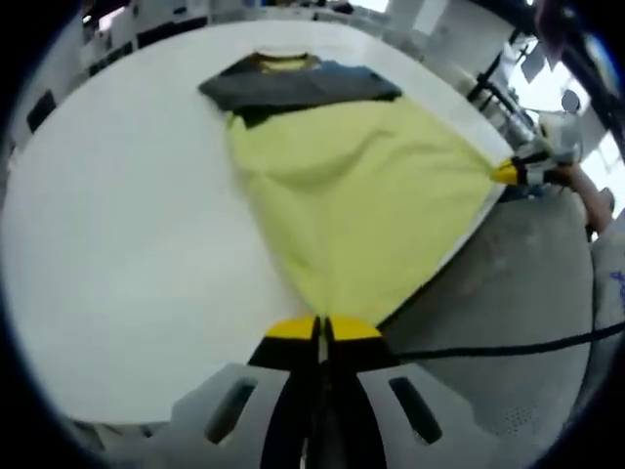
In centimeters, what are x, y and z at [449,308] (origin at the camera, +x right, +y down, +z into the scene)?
(13.4, 8.0, 17.3)

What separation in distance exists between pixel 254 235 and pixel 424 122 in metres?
0.32

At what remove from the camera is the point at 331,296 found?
0.444 ft

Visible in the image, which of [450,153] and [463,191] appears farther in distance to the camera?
[450,153]

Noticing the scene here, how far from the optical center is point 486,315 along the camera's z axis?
0.576ft

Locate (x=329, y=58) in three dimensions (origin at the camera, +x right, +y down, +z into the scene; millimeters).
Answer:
(23, -419, 378)

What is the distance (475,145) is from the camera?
13.69 inches

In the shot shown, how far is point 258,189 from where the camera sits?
15.9 cm

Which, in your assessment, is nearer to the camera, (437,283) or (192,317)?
(192,317)

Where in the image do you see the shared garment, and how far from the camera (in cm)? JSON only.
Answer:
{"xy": [356, 194], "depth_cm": 18.5}

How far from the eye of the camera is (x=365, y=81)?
304mm

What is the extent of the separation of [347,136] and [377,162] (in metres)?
0.04

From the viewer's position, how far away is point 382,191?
0.19 meters

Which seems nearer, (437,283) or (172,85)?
(437,283)

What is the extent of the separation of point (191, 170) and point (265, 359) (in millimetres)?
187

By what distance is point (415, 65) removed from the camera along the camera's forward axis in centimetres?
56.5

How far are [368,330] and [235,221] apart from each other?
0.430 ft

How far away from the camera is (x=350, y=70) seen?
0.32 m
